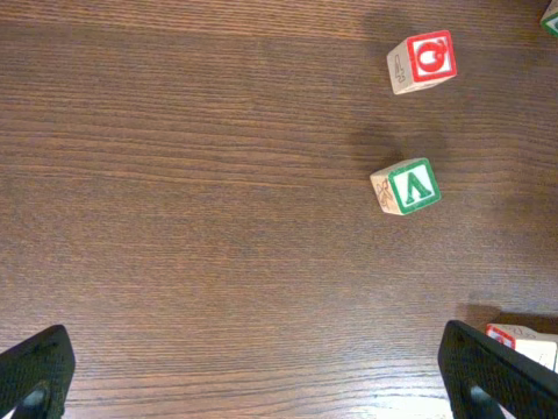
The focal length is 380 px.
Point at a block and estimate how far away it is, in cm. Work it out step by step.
Position in the image: (422, 64)
Endpoints: (416, 36), (427, 88)
Span in pixels = √((427 - 416)² + (88 - 36)²) = 53 px
Actual span ≈ 3.3 cm
Depth = focal length × actual span / span in pixels = 380 × 3.3 / 53 = 23.7 cm
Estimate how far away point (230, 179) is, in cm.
26.7
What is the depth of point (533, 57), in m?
0.280
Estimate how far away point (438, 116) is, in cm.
27.7
